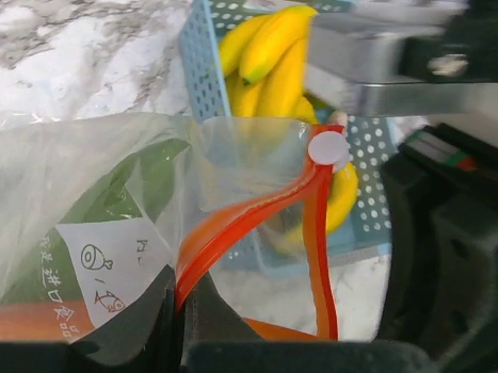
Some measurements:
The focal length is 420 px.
Can you estimate how wide the yellow banana at (287, 26) actually is? Answer in a sentence.
The yellow banana at (287, 26) is approximately 32mm in width.

Need depth of the yellow banana at (287, 26) from the camera. Answer in a sentence.
In camera coordinates, the yellow banana at (287, 26) has a depth of 401mm.

